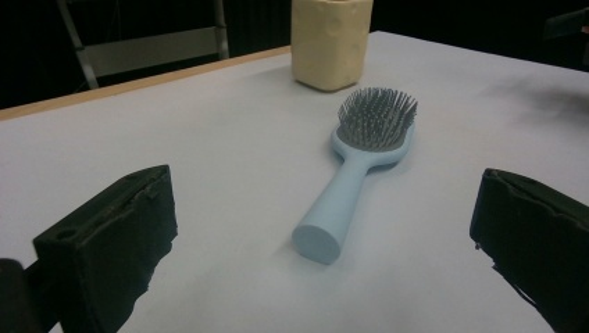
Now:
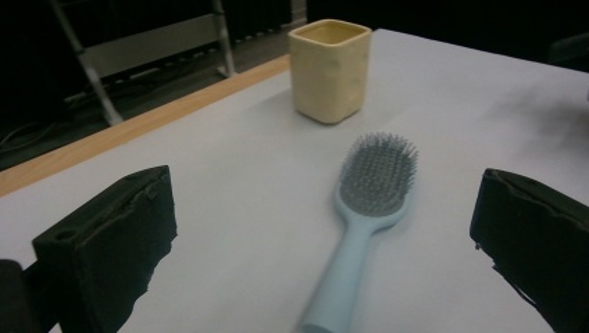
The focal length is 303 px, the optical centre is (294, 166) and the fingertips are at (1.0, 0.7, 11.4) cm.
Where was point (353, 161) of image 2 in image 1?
[351, 106]
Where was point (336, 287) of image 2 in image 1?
[333, 200]
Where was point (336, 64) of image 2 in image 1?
[338, 23]
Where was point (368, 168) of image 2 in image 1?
[367, 111]
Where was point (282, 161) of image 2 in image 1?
[278, 116]
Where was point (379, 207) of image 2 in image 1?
[378, 143]
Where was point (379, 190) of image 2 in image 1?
[378, 129]
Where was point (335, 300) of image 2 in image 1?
[331, 209]
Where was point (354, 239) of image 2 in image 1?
[350, 168]
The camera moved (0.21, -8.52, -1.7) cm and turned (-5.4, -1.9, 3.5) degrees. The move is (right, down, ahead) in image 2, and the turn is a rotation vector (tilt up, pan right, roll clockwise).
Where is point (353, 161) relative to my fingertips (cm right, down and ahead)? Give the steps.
Match in image 1: (351, 106)
Lens distortion: small
With the camera's turn undone = (351, 106) rotated by (5.4, 1.9, -3.5) degrees = (358, 71)
Shift in y = 71 − 161 = -90 px
Pixels from centre = 71 − 166 = -95 px
Depth = (focal length × move down − pixels from centre × move ahead) / shift = (303 × (-8.52) − (-95) × (-1.7)) / (-90) = (-2581.56 − 161.5) / (-90) = -2743.06 / (-90) = 30.5 cm
Right of the camera = (x − centre x) × depth / focal length = (353 − 294) × 30.5 / 303 = 5.9 cm
Down from the camera = (y − centre y) × depth / focal length = (161 − 166) × 30.5 / 303 = -0.5 cm
From the fingertips = (right, down, depth) − fingertips = (5.9, -0.5, 30.5) − (1.0, 0.7, 11.4) = (4.9, -1.2, 19.1) cm
Would closing now pinch that exact spot? no
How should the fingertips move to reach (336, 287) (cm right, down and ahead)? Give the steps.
Match in image 1: (333, 200)
Lens distortion: small
With the camera's turn undone = (333, 200) rotated by (5.4, 1.9, -3.5) degrees = (344, 169)
Shift in y = 169 − 287 = -118 px
Pixels from centre = 169 − 166 = 3 px
Depth = (focal length × move down − pixels from centre × move ahead) / shift = (303 × (-8.52) − 3 × (-1.7)) / (-118) = (-2581.56 − (-5.1)) / (-118) = -2576.46 / (-118) = 21.8 cm
Right of the camera = (x − centre x) × depth / focal length = (336 − 294) × 21.8 / 303 = 3.0 cm
Down from the camera = (y − centre y) × depth / focal length = (287 − 166) × 21.8 / 303 = 8.7 cm
From the fingertips = (right, down, depth) − fingertips = (3.0, 8.7, 21.8) − (1.0, 0.7, 11.4) = (2.0, 8.0, 10.4) cm
Would closing now pinch that exact spot? no
